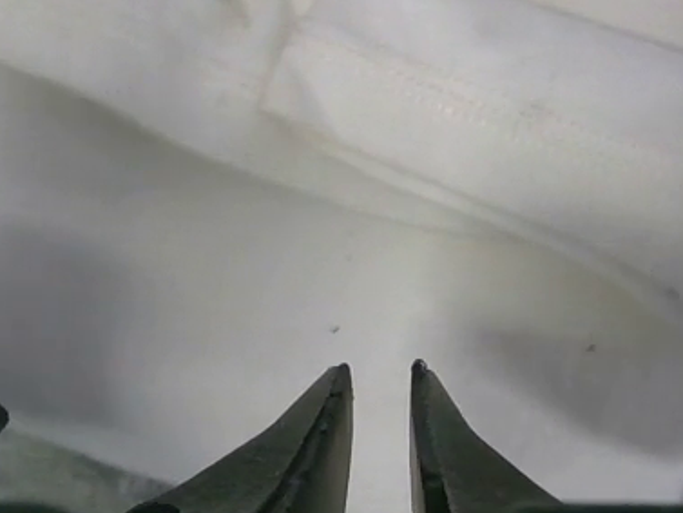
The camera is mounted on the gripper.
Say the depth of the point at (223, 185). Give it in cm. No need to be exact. 20 cm
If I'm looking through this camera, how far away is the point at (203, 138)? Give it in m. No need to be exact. 0.18 m
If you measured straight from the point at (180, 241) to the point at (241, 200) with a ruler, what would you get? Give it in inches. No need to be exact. 1 in
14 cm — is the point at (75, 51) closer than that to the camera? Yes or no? no
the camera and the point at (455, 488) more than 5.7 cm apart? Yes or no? yes
